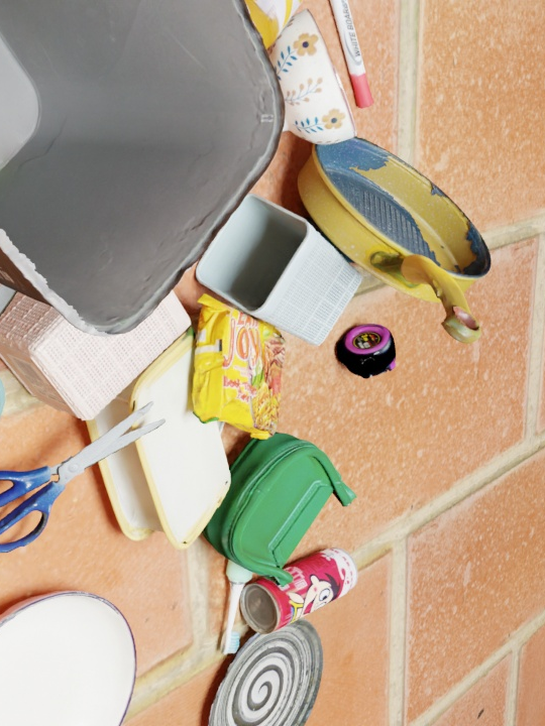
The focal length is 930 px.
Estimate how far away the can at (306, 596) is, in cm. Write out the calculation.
Endpoints: (242, 616), (354, 562)
True size ≈ 13.1 cm
Apparent size = √((354 - 242)² + (616 - 562)²) = 124 px
Depth = focal length · true size / apparent size = 930 · 13.1 / 124 = 98.2 cm
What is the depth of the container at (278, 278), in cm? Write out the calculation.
Endpoints: (218, 231), (343, 311)
True size ≈ 13.0 cm
Apparent size = √((343 - 218)² + (311 - 231)²) = 148 px
Depth = focal length · true size / apparent size = 930 · 13.0 / 148 = 81.7 cm
